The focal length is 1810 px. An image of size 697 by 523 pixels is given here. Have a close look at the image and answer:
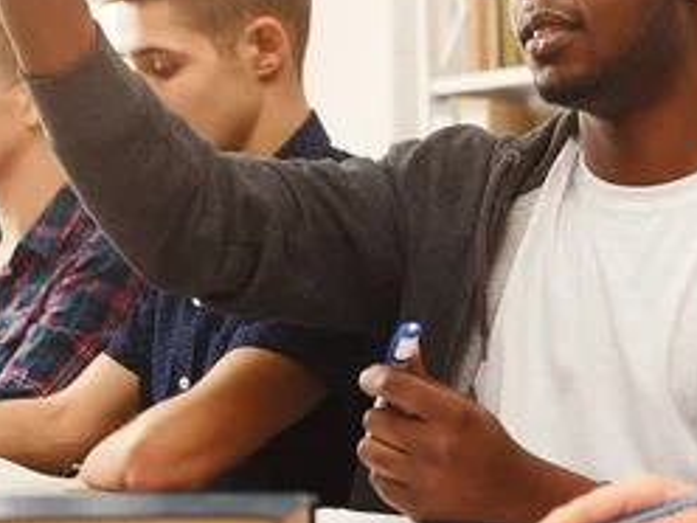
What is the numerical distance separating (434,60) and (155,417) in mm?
2411

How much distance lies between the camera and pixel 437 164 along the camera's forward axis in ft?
5.65

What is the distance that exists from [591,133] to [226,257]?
1.27 ft

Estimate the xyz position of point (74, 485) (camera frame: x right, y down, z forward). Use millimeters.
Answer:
(-244, 198, 1633)

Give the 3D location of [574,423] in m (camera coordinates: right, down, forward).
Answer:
(0.20, 0.14, 1.62)

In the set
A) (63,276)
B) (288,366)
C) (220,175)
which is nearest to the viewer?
(220,175)

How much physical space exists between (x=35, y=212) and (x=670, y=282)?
1.33 metres

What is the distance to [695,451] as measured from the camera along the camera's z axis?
156 cm

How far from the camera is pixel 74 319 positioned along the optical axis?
7.86ft

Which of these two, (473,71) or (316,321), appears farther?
(473,71)

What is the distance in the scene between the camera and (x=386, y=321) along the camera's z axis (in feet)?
5.74

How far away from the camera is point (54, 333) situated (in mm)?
2387

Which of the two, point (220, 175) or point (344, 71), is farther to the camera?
point (344, 71)

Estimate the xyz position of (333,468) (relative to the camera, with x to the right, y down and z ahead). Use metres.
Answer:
(-0.02, 0.22, 1.91)

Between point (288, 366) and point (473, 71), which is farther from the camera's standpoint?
point (473, 71)

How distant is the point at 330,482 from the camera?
192cm

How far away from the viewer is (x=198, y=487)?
5.79ft

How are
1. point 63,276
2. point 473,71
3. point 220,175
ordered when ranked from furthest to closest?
point 473,71
point 63,276
point 220,175

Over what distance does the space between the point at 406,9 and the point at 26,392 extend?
2.28 meters

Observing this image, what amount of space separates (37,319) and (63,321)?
9 centimetres

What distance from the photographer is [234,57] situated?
2157 mm

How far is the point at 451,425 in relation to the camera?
4.04 feet

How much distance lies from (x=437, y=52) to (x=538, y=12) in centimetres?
251
